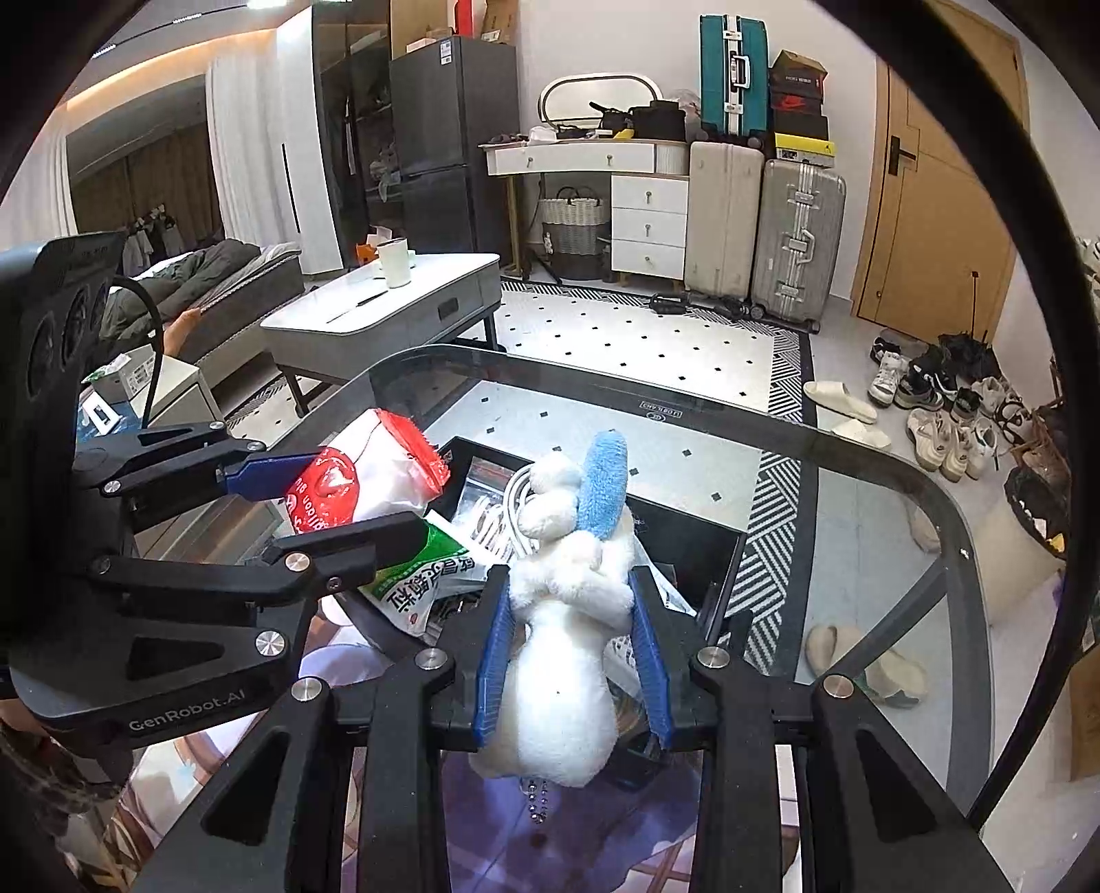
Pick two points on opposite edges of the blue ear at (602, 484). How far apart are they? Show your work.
True size: about 1.2 cm
Endpoints: (582, 480), (626, 489)
Size in the image = sqrt((626 - 582)^2 + (489 - 480)^2) = 45 px
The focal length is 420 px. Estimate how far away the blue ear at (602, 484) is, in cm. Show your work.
Distance from the camera = focal length * true size / size in the image = 420 * 1.2 / 45 = 11.2 cm
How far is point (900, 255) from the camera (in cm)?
139.7
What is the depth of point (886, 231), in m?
1.361
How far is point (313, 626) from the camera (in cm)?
22.1
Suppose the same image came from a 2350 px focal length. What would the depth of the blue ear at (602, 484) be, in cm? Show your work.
Distance from the camera = focal length * true size / size in the image = 2350 * 1.2 / 45 = 62.7 cm
